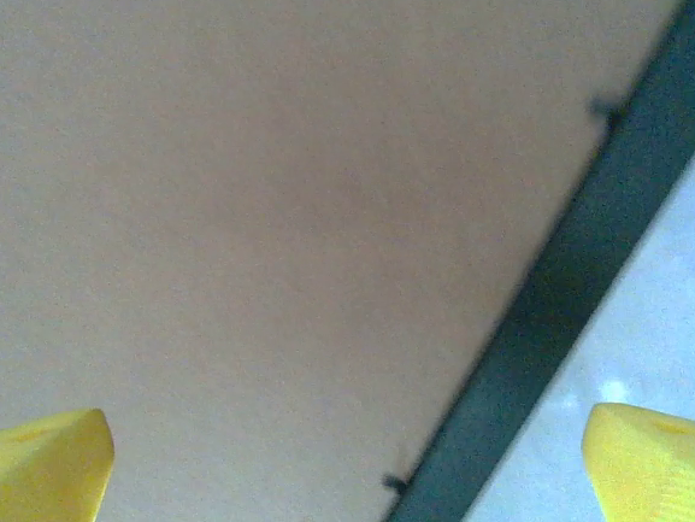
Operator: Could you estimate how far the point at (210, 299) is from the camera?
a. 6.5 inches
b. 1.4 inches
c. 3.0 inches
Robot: a
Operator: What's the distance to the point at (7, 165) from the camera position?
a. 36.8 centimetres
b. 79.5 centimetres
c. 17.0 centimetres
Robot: c
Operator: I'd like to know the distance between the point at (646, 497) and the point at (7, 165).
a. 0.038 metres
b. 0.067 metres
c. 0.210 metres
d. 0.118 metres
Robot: c
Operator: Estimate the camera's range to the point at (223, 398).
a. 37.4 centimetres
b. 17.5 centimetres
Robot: b
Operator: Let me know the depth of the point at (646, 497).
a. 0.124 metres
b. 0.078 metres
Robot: b
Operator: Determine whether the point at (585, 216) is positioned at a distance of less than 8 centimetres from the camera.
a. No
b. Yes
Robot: a
